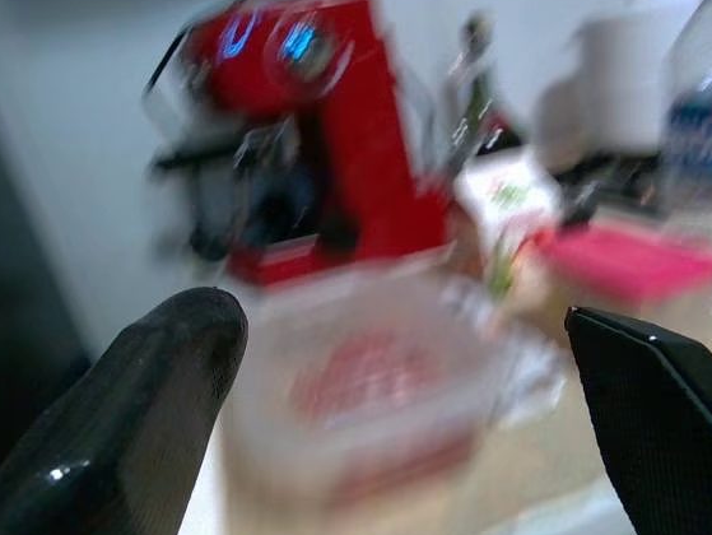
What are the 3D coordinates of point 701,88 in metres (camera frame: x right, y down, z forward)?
(0.198, -0.103, 0.295)

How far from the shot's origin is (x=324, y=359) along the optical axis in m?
0.328

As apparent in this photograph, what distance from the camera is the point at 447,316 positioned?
377 millimetres

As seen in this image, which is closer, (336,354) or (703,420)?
(703,420)

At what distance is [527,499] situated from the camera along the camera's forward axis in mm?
244

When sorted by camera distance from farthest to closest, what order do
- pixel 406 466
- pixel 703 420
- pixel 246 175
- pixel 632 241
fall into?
pixel 246 175
pixel 632 241
pixel 406 466
pixel 703 420

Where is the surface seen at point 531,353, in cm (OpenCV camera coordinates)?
(10.0, 4.9, 29.4)

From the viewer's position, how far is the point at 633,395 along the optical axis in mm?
79

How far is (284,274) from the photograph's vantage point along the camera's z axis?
1.792 feet

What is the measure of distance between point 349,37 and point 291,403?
367 millimetres

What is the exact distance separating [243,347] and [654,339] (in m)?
0.070

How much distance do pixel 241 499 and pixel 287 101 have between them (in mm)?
372

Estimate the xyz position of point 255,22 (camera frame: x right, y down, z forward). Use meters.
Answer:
(-0.093, -0.227, 0.481)

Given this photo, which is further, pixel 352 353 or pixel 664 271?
pixel 352 353

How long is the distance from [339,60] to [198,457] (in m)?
0.483

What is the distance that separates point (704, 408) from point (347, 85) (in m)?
0.499

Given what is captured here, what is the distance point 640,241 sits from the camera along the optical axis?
1.035ft

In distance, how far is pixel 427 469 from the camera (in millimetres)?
260

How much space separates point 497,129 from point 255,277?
370mm

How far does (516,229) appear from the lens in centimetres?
41.9

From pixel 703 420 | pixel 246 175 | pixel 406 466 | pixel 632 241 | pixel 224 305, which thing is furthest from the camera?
pixel 246 175

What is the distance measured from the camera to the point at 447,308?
1.268ft
